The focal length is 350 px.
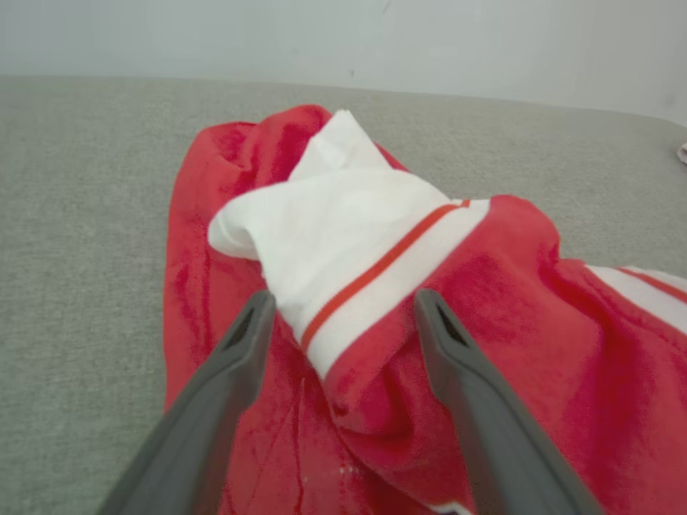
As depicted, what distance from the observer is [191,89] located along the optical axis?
0.251 meters

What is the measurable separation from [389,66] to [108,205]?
1.696ft

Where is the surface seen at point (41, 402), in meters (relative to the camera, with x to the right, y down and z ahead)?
(-0.097, 0.047, 0.110)

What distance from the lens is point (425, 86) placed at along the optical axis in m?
0.604

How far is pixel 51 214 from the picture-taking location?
0.154m

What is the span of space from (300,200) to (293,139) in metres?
0.055

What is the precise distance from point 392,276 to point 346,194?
3.3cm

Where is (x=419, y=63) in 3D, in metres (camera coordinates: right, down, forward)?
(0.123, -0.315, 0.569)

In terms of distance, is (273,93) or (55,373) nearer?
(55,373)

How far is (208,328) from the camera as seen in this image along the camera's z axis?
128mm

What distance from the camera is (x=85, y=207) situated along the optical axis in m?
0.161

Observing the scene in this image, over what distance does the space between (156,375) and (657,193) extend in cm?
34.9

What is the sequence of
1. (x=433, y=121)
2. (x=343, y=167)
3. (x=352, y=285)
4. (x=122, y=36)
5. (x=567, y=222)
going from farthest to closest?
1. (x=122, y=36)
2. (x=433, y=121)
3. (x=567, y=222)
4. (x=343, y=167)
5. (x=352, y=285)

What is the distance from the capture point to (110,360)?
0.399 feet

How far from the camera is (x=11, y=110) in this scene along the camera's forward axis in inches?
7.95

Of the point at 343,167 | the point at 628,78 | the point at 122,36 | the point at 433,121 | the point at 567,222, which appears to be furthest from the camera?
the point at 628,78

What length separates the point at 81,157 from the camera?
0.598ft

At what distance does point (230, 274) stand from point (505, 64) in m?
0.676

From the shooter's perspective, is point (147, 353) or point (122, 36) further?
point (122, 36)

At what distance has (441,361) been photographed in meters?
0.081

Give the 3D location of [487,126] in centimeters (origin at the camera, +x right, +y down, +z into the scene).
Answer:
(11.7, -10.7, 28.9)

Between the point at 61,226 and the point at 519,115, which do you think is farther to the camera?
the point at 519,115

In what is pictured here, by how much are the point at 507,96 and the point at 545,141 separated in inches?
18.26
